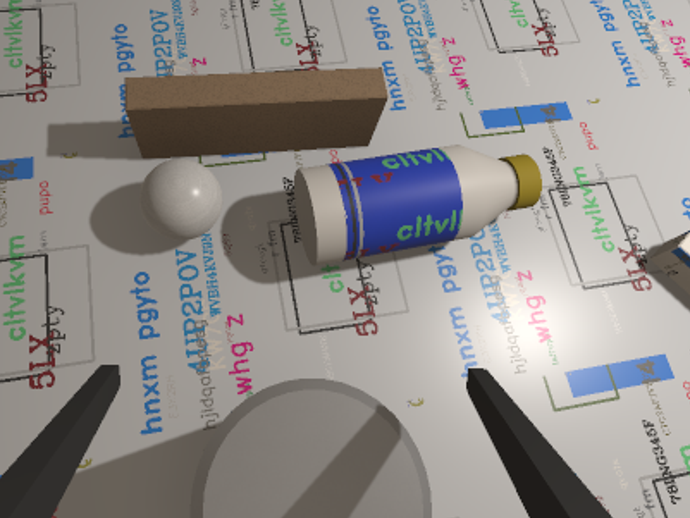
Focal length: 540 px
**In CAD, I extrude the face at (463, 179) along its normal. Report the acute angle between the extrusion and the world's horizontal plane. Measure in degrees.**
81

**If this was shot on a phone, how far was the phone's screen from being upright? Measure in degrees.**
69

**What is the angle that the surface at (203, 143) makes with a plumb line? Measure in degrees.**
0

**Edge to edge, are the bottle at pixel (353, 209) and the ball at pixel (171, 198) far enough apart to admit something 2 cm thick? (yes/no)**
Yes

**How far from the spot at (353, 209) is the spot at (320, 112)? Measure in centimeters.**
6

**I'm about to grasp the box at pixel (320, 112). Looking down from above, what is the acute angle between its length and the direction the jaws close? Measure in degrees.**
7

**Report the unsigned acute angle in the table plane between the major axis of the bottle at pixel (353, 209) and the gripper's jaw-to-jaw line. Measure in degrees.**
13

